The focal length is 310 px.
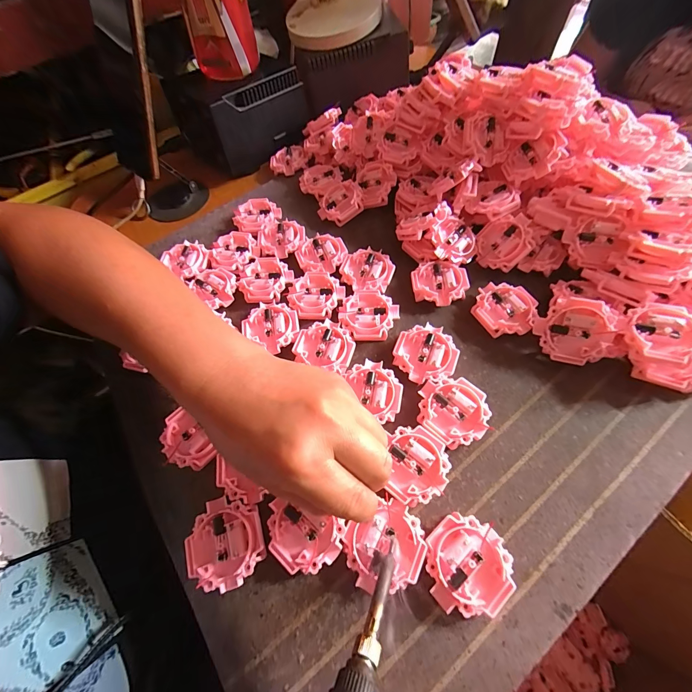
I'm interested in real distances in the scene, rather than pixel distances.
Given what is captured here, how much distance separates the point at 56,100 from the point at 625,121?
0.74 metres

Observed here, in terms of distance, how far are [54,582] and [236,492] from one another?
0.14 metres

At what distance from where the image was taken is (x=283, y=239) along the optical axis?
346mm

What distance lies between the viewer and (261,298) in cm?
31.1

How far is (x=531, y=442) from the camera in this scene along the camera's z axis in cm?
24.3

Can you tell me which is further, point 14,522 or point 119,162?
point 119,162

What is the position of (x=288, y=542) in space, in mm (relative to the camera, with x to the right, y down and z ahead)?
(-40, 135, 216)

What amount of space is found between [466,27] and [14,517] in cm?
75.6

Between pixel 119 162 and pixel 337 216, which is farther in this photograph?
pixel 119 162

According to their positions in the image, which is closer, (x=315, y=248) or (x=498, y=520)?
(x=498, y=520)

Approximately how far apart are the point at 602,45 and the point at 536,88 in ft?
2.12

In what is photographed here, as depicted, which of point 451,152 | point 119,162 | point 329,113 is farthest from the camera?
point 119,162

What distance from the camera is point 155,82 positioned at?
1.436ft

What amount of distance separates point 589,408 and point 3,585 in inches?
16.25

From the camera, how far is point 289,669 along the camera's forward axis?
191 millimetres

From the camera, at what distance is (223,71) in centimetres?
38.3

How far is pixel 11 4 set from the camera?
0.32 metres

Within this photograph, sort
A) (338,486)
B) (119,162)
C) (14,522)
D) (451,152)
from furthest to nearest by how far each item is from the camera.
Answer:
1. (119,162)
2. (451,152)
3. (14,522)
4. (338,486)

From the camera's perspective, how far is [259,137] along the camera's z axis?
1.355 ft

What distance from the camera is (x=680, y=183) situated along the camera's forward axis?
28.3cm

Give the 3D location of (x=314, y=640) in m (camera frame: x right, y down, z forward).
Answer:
(-0.020, 0.184, 0.196)

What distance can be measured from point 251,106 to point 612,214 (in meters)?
0.41

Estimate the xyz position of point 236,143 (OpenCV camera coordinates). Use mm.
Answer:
(-139, -257, 397)
